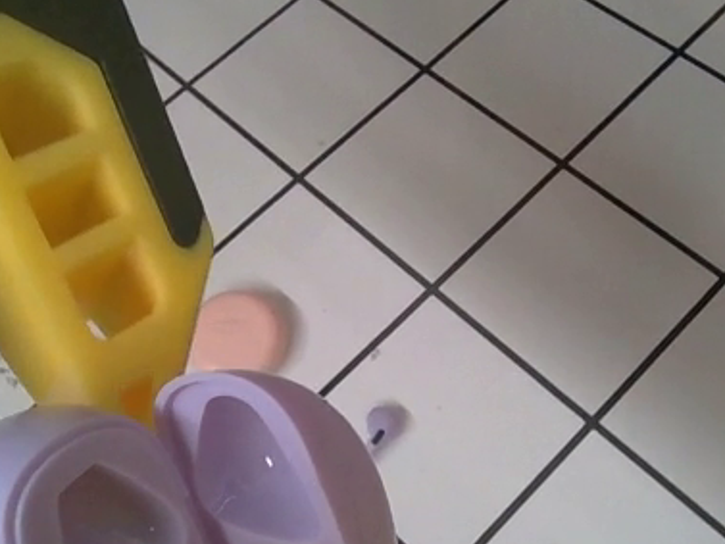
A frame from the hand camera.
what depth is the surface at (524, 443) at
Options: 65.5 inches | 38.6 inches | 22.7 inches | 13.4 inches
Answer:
13.4 inches
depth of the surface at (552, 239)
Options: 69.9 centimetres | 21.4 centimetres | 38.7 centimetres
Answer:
38.7 centimetres
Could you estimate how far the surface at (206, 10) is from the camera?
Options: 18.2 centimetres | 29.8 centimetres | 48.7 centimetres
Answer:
48.7 centimetres
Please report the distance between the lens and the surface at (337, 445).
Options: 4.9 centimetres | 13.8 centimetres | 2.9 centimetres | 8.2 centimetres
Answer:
8.2 centimetres
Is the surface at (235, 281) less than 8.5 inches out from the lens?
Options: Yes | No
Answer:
No
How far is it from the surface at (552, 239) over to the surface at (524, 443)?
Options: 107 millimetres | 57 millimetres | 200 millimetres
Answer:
107 millimetres
